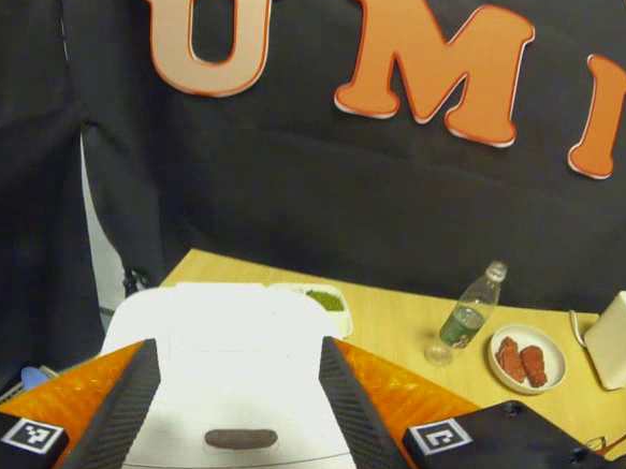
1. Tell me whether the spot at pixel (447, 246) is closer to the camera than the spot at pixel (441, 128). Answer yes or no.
no
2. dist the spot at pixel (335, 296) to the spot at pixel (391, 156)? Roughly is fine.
321 mm
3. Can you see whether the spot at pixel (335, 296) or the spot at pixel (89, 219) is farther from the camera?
the spot at pixel (89, 219)
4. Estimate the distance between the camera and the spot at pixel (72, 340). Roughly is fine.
867 mm
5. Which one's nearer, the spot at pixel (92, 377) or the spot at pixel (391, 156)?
the spot at pixel (92, 377)
